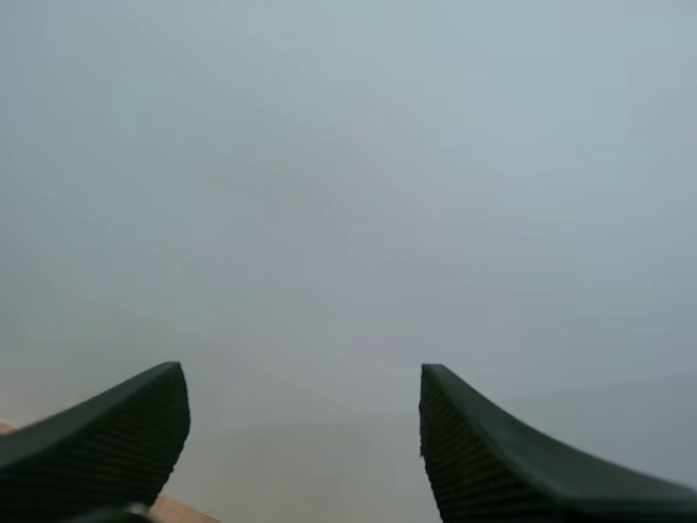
Operator: What depth would a depth sensor at the camera report for point x=456, y=462?
a. 1.6 in
b. 3.4 in
c. 0.8 in
Robot: b
Operator: Would you say point x=563, y=46 sits under 7.3 in away from the camera?
a. No
b. Yes
Robot: a
Operator: At what distance from the camera does point x=178, y=263 appear?
a. 4.7 in
b. 7.2 in
c. 16.8 in
d. 11.0 in
Robot: c
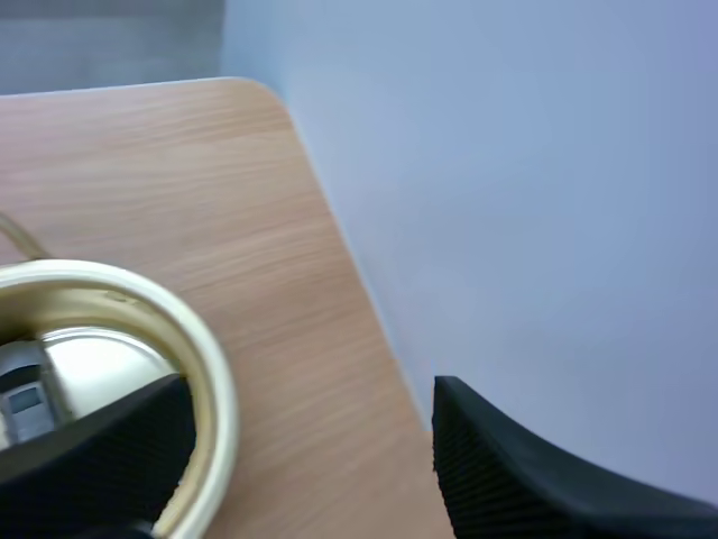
Operator: What depth would a depth sensor at the camera report for point x=135, y=386?
a. 20.7 in
b. 5.6 in
c. 10.7 in
d. 2.9 in
Robot: c
Operator: Would you say point x=508, y=350 sits under 12 in away from the camera?
a. Yes
b. No
Robot: a
Operator: At what distance from the camera does point x=337, y=391 appear?
a. 23.5 in
b. 6.9 in
c. 12.7 in
d. 43.2 in
Robot: c
